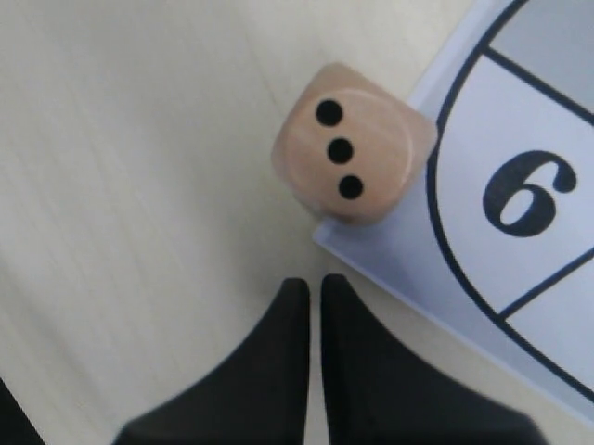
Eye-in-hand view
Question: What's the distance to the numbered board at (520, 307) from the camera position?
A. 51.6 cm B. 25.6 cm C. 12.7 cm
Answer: C. 12.7 cm

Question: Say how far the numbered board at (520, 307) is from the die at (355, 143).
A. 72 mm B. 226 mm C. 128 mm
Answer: A. 72 mm

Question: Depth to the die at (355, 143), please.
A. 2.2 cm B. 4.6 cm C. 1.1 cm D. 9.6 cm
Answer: D. 9.6 cm

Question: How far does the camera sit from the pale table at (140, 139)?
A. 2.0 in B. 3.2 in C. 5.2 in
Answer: C. 5.2 in

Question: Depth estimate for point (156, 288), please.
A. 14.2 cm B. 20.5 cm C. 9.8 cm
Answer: A. 14.2 cm

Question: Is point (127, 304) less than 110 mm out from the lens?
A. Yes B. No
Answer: B. No

